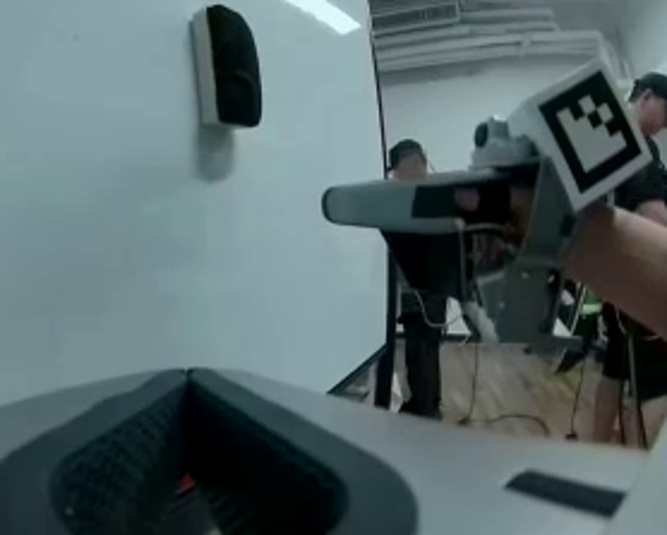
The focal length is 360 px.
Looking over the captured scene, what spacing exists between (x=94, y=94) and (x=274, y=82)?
9.87 inches

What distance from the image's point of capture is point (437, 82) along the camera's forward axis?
397.2 centimetres

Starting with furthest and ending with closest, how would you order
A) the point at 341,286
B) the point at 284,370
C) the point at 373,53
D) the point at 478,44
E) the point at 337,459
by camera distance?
the point at 478,44 > the point at 373,53 > the point at 341,286 > the point at 284,370 > the point at 337,459

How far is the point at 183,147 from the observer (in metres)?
0.262

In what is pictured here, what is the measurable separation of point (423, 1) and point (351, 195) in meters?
4.050

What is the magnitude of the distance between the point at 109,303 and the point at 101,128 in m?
0.121

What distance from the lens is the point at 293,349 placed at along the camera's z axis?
445 millimetres

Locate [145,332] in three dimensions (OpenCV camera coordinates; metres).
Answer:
(-0.130, 0.052, 0.237)

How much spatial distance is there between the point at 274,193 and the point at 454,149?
157.86 inches

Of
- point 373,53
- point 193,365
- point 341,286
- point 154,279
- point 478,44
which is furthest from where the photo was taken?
point 478,44

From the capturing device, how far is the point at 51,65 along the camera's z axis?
14.9 centimetres

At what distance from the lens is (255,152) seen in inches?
14.04

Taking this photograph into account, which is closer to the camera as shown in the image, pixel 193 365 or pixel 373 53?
pixel 193 365

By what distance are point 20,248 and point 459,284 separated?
11.17 inches

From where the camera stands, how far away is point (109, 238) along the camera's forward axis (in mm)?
203

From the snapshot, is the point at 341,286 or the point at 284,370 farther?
the point at 341,286

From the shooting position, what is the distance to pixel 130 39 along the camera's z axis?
0.203m

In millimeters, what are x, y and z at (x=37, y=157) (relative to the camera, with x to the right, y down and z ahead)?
(-164, -60, 150)

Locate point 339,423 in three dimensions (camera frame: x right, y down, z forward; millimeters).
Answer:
(3, 35, 85)

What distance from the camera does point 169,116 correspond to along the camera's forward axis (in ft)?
0.802

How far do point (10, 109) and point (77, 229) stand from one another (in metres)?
0.086

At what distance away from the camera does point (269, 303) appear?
389mm

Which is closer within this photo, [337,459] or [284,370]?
[337,459]
